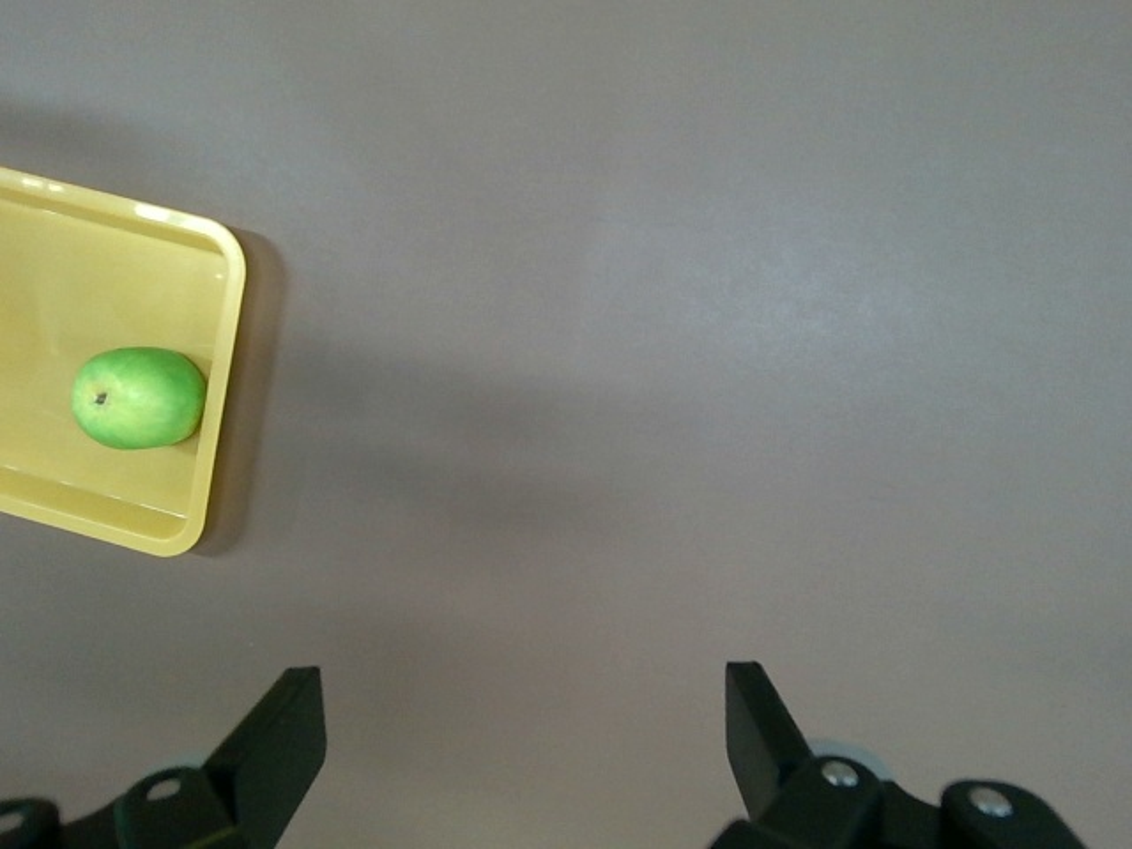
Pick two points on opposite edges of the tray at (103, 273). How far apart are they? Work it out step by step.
Physical span ≈ 26.4 cm
Edges: (71, 531), (127, 200)
Apparent span = √((127 - 71)² + (531 - 200)²) = 336 px
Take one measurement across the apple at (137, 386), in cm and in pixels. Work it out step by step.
Physical span ≈ 7.3 cm
Edges: (137, 347), (137, 448)
Apparent span = 448 - 347 = 101 px
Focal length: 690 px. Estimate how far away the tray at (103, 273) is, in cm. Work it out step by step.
Depth = focal length × physical span / apparent span = 690 × 26.4 / 336 = 54.2 cm
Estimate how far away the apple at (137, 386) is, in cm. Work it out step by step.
Depth = focal length × physical span / apparent span = 690 × 7.3 / 101 = 49.9 cm
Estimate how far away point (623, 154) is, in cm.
48.0
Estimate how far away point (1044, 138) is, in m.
0.447
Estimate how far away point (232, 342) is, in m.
0.501
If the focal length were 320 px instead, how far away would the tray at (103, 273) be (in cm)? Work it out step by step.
Depth = focal length × physical span / apparent span = 320 × 26.4 / 336 = 25.1 cm
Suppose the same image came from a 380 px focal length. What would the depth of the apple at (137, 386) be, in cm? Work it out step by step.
Depth = focal length × physical span / apparent span = 380 × 7.3 / 101 = 27.5 cm
